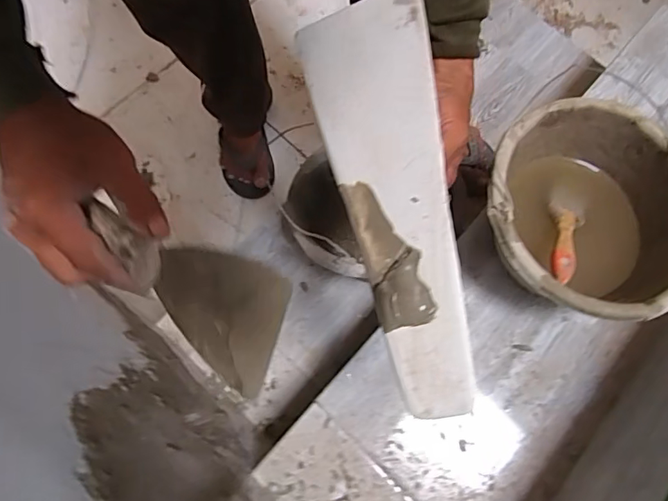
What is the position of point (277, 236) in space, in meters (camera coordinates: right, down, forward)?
(-0.088, -0.026, 0.838)

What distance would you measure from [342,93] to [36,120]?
199 millimetres

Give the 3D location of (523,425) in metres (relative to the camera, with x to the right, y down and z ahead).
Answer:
(0.225, 0.204, 0.592)

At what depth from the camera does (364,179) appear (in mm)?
346

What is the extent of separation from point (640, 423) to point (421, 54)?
448 millimetres

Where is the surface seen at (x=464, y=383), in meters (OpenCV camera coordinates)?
(0.079, 0.078, 0.299)

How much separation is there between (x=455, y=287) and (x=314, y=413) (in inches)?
13.82

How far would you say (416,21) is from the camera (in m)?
0.336

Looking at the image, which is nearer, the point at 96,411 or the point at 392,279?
the point at 392,279

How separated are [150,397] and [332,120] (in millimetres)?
350

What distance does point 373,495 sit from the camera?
1.918 ft

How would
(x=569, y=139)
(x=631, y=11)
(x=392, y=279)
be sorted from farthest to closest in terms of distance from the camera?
(x=631, y=11) > (x=569, y=139) > (x=392, y=279)

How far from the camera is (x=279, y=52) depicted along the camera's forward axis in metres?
1.124

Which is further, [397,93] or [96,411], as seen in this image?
[96,411]

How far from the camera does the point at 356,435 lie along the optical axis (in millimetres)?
599

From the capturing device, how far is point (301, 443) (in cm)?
59.9

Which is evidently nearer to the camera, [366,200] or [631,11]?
[366,200]

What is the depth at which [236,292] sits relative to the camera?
1.030ft

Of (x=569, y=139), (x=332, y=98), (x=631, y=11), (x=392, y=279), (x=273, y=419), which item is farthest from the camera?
(x=631, y=11)

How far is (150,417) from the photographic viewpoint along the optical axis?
50.6 cm

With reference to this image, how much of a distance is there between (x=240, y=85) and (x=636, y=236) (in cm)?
65.2

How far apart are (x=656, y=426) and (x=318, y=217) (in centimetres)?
48.6

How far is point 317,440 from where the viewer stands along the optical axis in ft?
1.965
